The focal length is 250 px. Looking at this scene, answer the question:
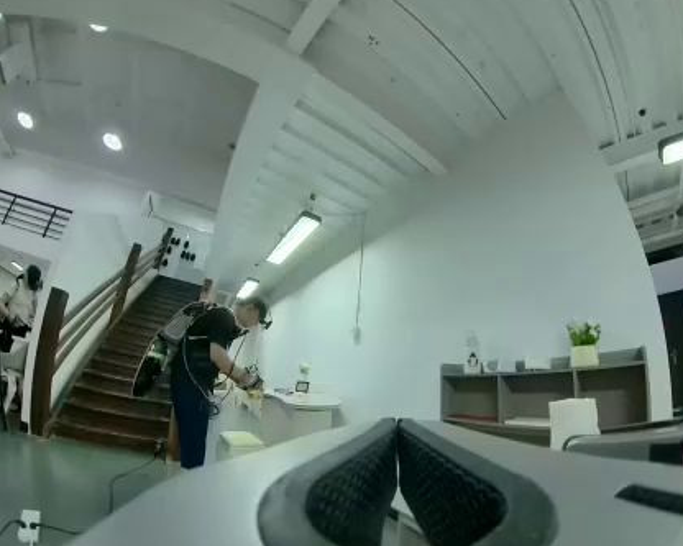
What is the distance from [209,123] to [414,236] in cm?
241.4

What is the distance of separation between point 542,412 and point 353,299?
164.3 centimetres

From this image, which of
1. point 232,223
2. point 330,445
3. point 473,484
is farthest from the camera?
point 232,223

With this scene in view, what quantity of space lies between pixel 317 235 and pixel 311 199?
0.65 m

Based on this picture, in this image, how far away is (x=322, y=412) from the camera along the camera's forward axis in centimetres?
152.6

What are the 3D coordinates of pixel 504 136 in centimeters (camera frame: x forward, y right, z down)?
(123.4, 96.4, -88.0)

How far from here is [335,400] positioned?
1795 millimetres

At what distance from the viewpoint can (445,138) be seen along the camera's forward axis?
1.55 metres

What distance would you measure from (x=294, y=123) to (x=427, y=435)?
194.0 centimetres

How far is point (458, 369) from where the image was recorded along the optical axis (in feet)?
3.43

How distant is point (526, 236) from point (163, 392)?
12.134ft

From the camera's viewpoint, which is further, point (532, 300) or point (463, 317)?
point (463, 317)

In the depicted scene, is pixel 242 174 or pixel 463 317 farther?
pixel 242 174

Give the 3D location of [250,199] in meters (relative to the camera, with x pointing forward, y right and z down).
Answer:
(2.424, -0.907, -0.732)

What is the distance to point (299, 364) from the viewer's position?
232.1 cm

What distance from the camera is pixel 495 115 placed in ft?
4.24

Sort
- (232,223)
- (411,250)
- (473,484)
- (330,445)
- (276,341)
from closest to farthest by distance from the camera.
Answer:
(473,484) → (330,445) → (411,250) → (232,223) → (276,341)

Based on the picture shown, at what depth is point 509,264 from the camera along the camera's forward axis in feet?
3.33

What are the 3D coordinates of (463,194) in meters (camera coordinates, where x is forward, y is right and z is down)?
(1.408, 0.749, -0.515)

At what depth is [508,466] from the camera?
48 mm

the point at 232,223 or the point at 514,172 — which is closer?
the point at 514,172

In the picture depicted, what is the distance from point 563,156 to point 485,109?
64.1 centimetres

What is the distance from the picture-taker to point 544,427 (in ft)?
1.88
